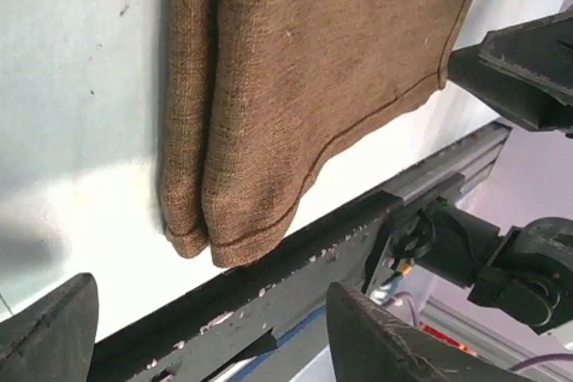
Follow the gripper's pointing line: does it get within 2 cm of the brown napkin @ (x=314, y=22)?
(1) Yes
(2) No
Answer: (2)
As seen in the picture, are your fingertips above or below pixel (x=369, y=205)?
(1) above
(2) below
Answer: (2)
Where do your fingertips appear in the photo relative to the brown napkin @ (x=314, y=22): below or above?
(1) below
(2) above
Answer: (1)
